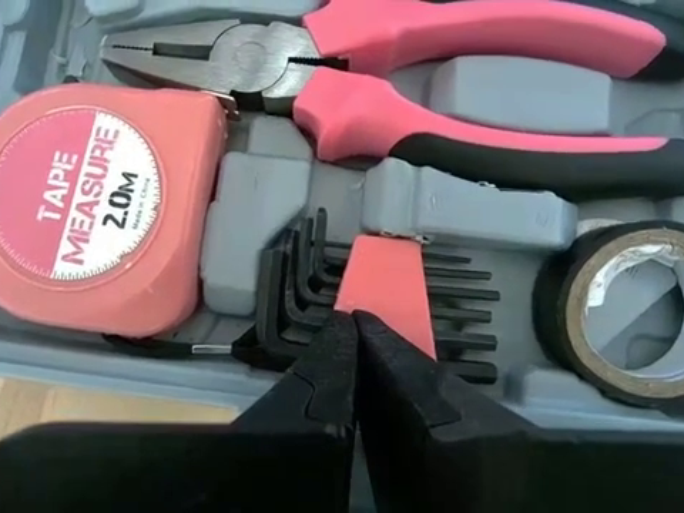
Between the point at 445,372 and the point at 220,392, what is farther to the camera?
the point at 220,392

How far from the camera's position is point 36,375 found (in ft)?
0.31

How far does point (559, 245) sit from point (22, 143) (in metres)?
0.12

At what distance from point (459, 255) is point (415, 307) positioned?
0.071 feet

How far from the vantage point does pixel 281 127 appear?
0.11 metres

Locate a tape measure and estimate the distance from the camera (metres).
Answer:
(76, 207), 0.094 metres

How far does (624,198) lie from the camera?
120 millimetres

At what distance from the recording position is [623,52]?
4.83 inches

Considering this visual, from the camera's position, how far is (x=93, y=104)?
99 millimetres

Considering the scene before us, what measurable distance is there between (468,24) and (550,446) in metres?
0.11

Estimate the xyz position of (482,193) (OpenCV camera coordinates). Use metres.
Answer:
(0.032, -0.015, 0.109)

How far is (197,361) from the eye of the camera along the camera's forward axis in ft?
0.34

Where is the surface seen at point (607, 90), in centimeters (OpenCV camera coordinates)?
(6.6, -4.1, 12.0)

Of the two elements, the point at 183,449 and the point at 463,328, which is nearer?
the point at 183,449

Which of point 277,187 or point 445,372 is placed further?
point 277,187

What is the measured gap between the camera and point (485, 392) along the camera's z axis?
0.11 m

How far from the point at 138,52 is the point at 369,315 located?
86 millimetres

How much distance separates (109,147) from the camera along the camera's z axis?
0.10 metres
